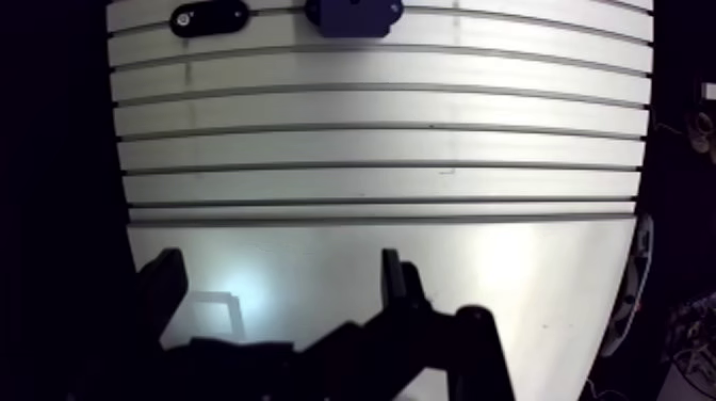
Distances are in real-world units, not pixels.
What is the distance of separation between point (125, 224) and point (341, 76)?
380 mm

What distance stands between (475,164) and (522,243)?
0.139 meters

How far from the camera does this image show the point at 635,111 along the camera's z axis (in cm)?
49.9

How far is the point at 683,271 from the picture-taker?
1.727 m

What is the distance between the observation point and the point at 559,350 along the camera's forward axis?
630 millimetres

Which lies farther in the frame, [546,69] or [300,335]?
[300,335]

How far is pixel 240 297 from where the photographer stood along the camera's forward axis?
582mm

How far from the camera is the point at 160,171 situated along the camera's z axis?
52.7cm

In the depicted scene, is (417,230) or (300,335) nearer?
(417,230)

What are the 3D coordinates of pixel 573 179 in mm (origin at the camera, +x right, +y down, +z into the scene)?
(323, -47, 537)

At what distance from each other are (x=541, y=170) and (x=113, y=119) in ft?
2.005

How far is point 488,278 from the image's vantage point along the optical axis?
0.577m

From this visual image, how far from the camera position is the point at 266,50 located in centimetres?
47.7

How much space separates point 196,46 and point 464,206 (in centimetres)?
41.7

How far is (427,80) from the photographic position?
49.0cm

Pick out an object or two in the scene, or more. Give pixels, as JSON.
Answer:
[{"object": "bolt", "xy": [184, 16]}]

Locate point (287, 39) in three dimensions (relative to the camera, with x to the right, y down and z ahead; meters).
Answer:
(-0.082, -0.212, 0.469)
